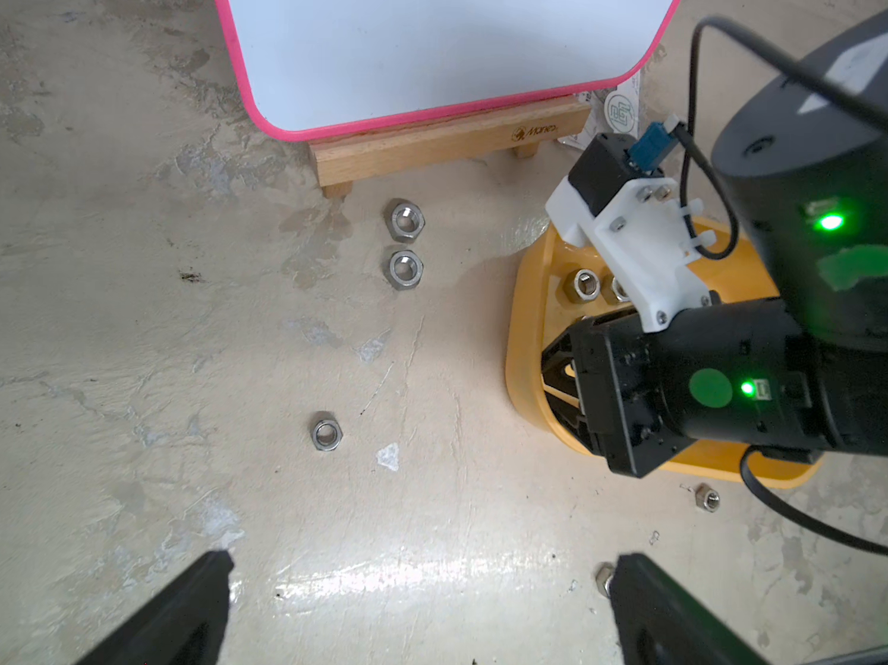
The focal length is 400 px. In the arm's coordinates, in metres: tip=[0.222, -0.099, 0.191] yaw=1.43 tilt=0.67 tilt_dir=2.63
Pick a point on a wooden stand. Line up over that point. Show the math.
Wooden stand: at (357, 157)
Where the gripper would land: (354, 469)
Error right in the image ≈ -0.010 m
Error up in the image ≈ 0.167 m
Image right, in the arm's axes = (cos(yaw), sin(yaw)) = (cos(1.43), sin(1.43)) = (0.140, 0.990)
Image up, in the arm's axes = (-sin(yaw), cos(yaw)) = (-0.990, 0.140)
Move = error right · image right + error up · image up = -0.010 · (0.140, 0.990) + 0.167 · (-0.990, 0.140) = (-0.167, 0.013) m
New position = tip + move = (0.222, -0.099) + (-0.167, 0.013) = (0.055, -0.086) m
Length of the move = √((-0.167)² + 0.013²) = 0.168 m
Lined up already (within 0.02 m)? 0.168 ≥ 0.02, so no
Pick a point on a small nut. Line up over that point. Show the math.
Small nut: at (583, 283)
Where the gripper would land: (354, 469)
Error right in the image ≈ 0.172 m
Error up in the image ≈ 0.127 m
Image right, in the arm's axes = (cos(yaw), sin(yaw)) = (cos(1.43), sin(1.43)) = (0.140, 0.990)
Image up, in the arm's axes = (-sin(yaw), cos(yaw)) = (-0.990, 0.140)
Move = error right · image right + error up · image up = 0.172 · (0.140, 0.990) + 0.127 · (-0.990, 0.140) = (-0.102, 0.188) m
New position = tip + move = (0.222, -0.099) + (-0.102, 0.188) = (0.120, 0.089) m
Length of the move = √((-0.102)² + 0.188²) = 0.214 m
Lined up already (within 0.02 m)? 0.214 ≥ 0.02, so no
